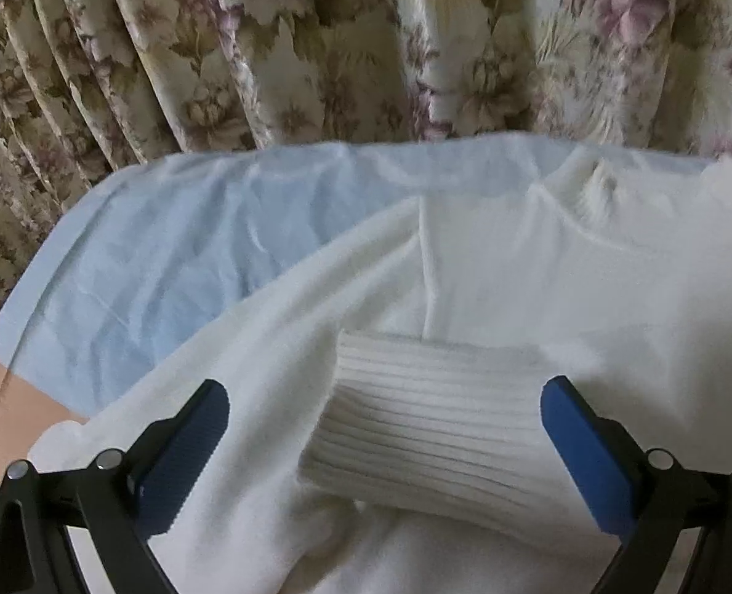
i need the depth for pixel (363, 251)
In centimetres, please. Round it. The distance from the camera to pixel (363, 251) is 18 centimetres.
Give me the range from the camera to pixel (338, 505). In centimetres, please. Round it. The z-distance from the camera to pixel (338, 505) is 12 centimetres.
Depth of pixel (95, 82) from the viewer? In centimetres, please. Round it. The distance from the camera to pixel (95, 82) is 41 centimetres.
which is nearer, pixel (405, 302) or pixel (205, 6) Comparing pixel (405, 302) with pixel (205, 6), the nearer to the camera is pixel (405, 302).
